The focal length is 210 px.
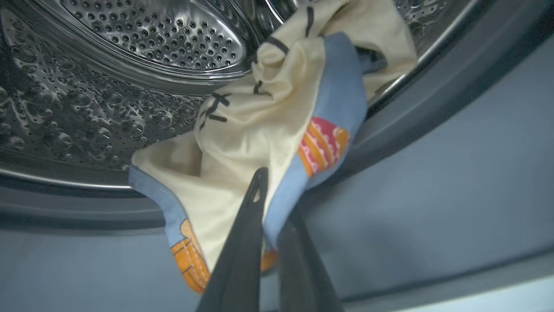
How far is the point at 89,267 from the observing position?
12.3 cm

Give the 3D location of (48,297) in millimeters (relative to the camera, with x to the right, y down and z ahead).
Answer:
(-122, 79, 107)

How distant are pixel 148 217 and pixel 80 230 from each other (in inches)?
1.60

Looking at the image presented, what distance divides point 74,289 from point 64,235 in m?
0.04

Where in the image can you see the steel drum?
(152, 34)

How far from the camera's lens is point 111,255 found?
0.13m

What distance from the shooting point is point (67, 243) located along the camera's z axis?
128 mm

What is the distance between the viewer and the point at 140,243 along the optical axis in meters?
0.14

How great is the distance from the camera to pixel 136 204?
6.36 inches

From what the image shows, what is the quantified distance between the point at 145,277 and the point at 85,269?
3.5 centimetres

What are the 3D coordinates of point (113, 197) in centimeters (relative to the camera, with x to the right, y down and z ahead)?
(-12.2, 3.5, 16.0)

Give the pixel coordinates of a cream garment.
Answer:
(259, 130)

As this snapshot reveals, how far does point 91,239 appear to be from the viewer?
0.13m

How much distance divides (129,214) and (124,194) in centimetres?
2.0

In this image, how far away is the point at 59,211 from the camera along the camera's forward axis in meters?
0.14

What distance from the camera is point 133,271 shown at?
126 millimetres

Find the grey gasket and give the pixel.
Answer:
(433, 108)
